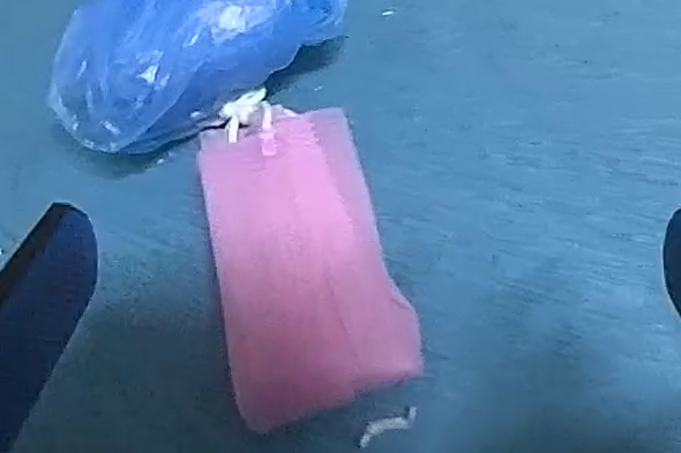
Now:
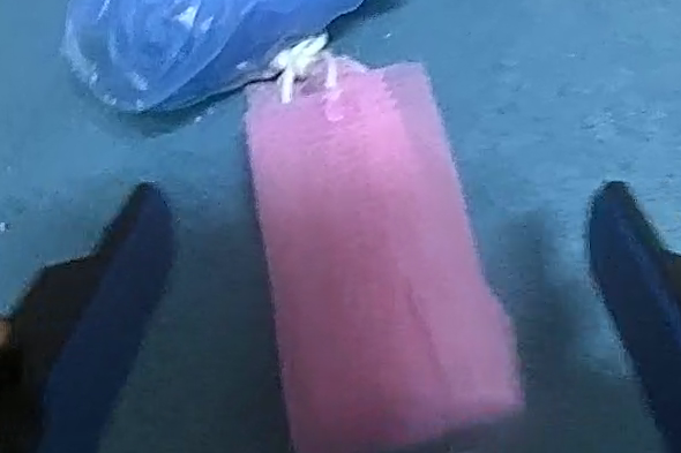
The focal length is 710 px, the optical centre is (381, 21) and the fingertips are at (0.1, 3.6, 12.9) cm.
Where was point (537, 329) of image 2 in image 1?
[436, 315]
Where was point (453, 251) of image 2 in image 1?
[363, 257]
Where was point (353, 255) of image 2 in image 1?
[282, 262]
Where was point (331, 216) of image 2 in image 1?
[265, 232]
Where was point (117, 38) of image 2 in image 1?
[93, 94]
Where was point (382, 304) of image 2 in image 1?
[305, 299]
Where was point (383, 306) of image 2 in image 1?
[306, 300]
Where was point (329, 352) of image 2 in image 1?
[264, 338]
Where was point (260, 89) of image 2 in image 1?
[211, 134]
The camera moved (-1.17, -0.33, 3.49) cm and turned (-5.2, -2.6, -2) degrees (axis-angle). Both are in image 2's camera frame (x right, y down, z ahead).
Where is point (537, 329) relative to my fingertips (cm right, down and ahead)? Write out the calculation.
Match in image 1: (436, 315)
Lens distortion: noticeable, but triangulation still works here
Corrected for the turn = (436, 315) rotated by (5.2, 2.6, 2) degrees = (457, 245)
Shift in y = 245 − 329 = -84 px
Pixels from centre = 245 − 21 = 224 px
Depth = (focal length × move down − pixels from centre × move ahead) ÷ shift = (710 × (-0.33) − 224 × 3.49) ÷ (-84) = (-234.3 − 781.76) ÷ (-84) = -1016.06 ÷ (-84) = 12.1 cm
Right of the camera ≈ 2.9 cm
Down from the camera ≈ 5.7 cm
Offset = (right, down, depth) − fingertips = (2.9, 5.7, 12.1) − (0.1, 3.6, 12.9) = (2.8, 2.1, -0.8) cm
Between the fingers? no
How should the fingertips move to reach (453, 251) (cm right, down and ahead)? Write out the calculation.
Match in image 1: (363, 257)
Lens distortion: small
Corrected for the turn = (363, 257) rotated by (5.2, 2.6, 2) degrees = (388, 187)
Shift in x = 388 − 453 = -65 px
Pixels from centre = 388 − 381 = 7 px
Depth = (focal length × move right − pixels from centre × move ahead) ÷ shift = (710 × (-1.17) − 7 × 3.49) ÷ (-65) = (-830.7 − 24.43) ÷ (-65) = -855.13 ÷ (-65) = 13.2 cm
Right of the camera ≈ 1.4 cm
Down from the camera ≈ 4.5 cm
Offset = (right, down, depth) − fingertips = (1.4, 4.5, 13.2) − (0.1, 3.6, 12.9) = (1.3, 0.9, 0.3) cm
Between the fingers? yes
